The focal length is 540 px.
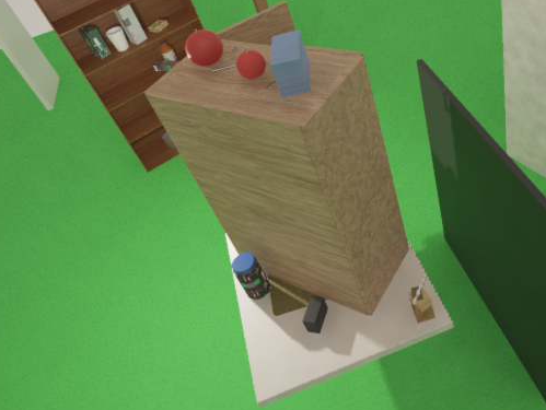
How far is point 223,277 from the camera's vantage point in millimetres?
2628

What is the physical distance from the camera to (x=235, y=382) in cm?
223.7

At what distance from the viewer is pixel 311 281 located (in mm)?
1439

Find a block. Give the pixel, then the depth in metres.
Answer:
[315, 314], 1.383 metres

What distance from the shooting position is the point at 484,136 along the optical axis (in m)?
1.375

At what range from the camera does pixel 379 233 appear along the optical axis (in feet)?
4.274

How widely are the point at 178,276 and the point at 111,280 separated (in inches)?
14.88

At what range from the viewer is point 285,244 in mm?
1362

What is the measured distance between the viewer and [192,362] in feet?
7.772

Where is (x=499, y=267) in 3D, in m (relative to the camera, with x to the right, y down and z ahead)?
(0.735, 0.205, 1.696)

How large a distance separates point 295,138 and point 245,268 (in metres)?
0.558

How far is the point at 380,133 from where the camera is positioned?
1181 mm

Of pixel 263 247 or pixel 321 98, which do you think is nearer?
pixel 321 98

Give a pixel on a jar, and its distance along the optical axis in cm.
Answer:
(251, 276), 146.0 cm

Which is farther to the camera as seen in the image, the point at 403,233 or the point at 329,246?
the point at 403,233

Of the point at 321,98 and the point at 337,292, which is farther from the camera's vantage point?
the point at 337,292

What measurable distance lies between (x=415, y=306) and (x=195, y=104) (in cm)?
71.1

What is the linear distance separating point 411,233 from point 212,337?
99.1cm

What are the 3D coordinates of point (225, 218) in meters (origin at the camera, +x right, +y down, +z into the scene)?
(-0.123, 0.034, 1.458)
